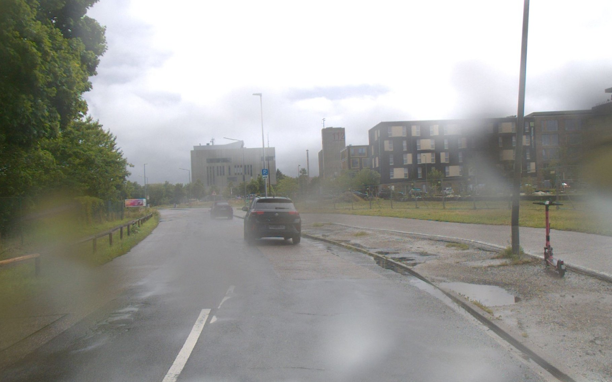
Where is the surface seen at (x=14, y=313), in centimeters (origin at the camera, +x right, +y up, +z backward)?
(-437, -175, -823)

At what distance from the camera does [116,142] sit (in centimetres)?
5343

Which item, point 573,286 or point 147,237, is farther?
point 147,237

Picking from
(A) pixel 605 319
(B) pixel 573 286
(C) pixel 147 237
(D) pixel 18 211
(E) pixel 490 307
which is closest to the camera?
(A) pixel 605 319

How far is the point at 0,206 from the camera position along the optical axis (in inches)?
1080

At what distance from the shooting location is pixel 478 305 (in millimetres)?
7365

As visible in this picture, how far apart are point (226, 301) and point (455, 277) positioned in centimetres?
449

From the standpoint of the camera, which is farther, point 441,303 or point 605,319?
point 441,303

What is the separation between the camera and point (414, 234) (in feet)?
62.1

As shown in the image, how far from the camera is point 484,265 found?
36.1 ft

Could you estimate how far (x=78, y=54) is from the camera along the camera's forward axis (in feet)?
62.4

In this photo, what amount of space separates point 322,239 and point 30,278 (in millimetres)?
10929

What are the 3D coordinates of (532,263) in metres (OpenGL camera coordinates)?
(4.34, -1.33, -10.42)

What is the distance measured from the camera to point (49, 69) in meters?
14.3

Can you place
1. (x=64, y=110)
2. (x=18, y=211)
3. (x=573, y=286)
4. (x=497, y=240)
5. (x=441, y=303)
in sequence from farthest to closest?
(x=18, y=211) > (x=64, y=110) > (x=497, y=240) > (x=573, y=286) > (x=441, y=303)

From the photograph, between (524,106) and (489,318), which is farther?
(524,106)

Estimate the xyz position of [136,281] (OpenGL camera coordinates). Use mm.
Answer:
(-3232, -1655, -10489)

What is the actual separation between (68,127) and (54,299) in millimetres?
8427

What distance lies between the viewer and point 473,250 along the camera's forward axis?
45.3 ft

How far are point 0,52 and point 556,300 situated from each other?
12904mm

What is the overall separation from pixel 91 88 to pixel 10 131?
399 cm

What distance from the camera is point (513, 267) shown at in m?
10.6

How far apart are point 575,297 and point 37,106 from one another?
12757 mm
